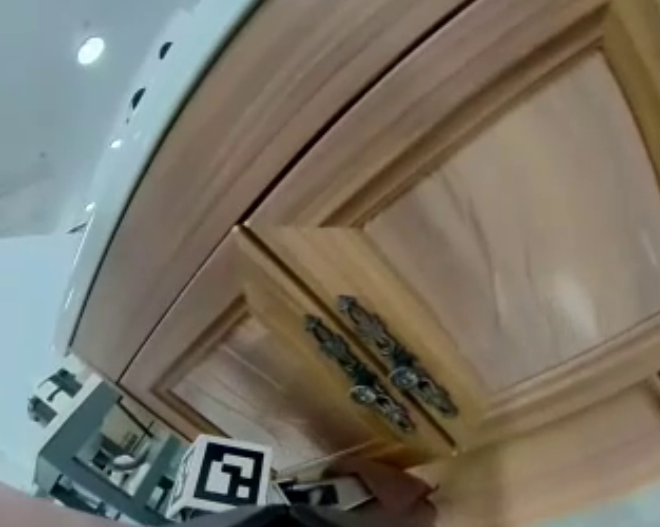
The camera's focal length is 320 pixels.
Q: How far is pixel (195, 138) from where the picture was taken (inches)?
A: Around 7.4 inches
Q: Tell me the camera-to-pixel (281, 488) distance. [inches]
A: Around 8.3 inches
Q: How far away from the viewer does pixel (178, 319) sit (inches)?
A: Around 9.9 inches
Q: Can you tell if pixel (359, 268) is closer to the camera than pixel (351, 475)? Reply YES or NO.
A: YES
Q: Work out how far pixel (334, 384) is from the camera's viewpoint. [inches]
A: Around 10.0 inches
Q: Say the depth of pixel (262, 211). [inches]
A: Around 7.9 inches
